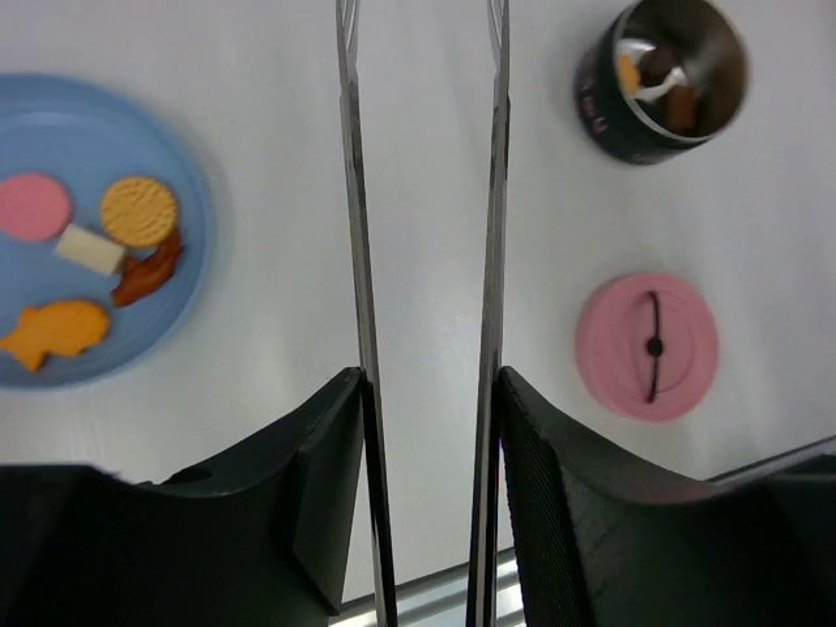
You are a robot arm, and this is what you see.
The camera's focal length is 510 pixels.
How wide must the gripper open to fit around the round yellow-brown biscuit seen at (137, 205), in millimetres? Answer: 48 millimetres
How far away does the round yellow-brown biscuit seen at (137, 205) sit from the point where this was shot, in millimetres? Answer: 337 millimetres
